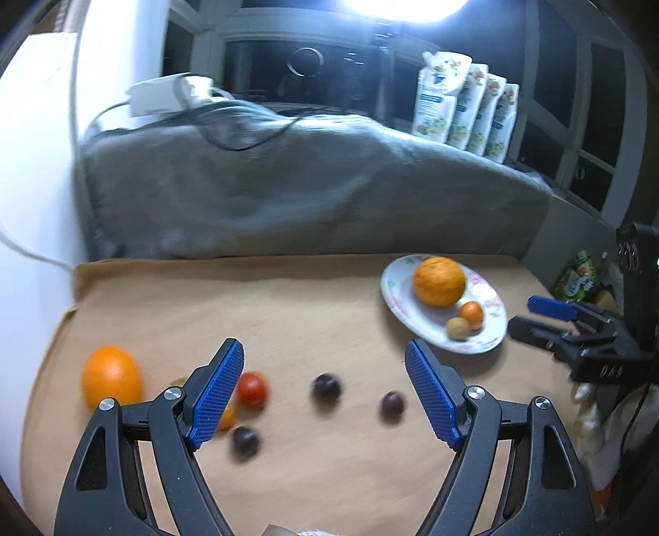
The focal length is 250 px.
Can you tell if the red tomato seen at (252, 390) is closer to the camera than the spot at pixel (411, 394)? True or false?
True
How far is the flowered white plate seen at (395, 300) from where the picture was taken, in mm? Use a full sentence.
The flowered white plate seen at (395, 300) lies at roughly 286 mm from the camera.
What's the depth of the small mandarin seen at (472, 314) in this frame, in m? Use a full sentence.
From the lens, the small mandarin seen at (472, 314) is about 0.269 m away.
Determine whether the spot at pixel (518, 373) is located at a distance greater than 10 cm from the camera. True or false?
True
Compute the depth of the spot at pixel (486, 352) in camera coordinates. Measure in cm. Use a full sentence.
Looking through the camera, the spot at pixel (486, 352) is about 25.8 cm away.
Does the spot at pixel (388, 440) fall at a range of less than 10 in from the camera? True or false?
True
